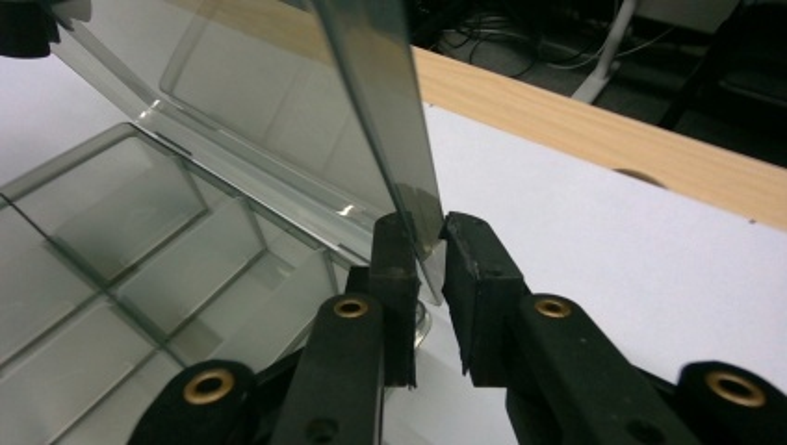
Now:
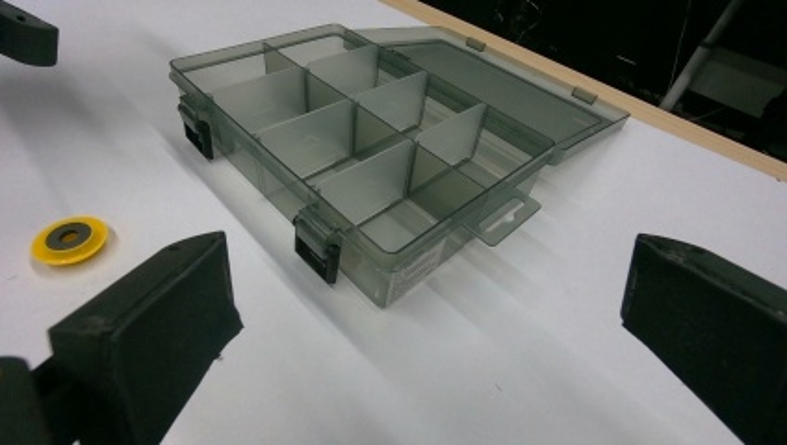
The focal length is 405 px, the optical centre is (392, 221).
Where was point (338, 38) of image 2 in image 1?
[134, 140]
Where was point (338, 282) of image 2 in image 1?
out of view
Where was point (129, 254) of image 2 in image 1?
out of view
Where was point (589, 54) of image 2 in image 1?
out of view
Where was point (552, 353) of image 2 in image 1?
out of view
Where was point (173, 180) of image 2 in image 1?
out of view
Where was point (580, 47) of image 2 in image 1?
out of view
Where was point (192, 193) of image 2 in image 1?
out of view
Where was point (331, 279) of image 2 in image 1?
out of view
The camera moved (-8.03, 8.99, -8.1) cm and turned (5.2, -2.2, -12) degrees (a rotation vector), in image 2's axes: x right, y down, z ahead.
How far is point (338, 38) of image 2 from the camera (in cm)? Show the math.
Match in image 1: (134, 140)
Lens distortion: small
With the camera's turn undone = (134, 140) rotated by (-5.2, 2.2, 12) degrees = (178, 131)
Shift in x = 178 - 338 = -160 px
Pixels from centre = 178 - 392 = -214 px
Depth = (focal length · move right - pixels from centre · move ahead) / shift = (405 · (-8.03) - (-214) · (-8.1)) / (-160) = (-3252.15 - 1733.4) / (-160) = -4985.55 / (-160) = 31.2 cm
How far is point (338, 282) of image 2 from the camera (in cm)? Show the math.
Match in image 1: out of view, so can't triangulate
Depth ≈ 19.2 cm
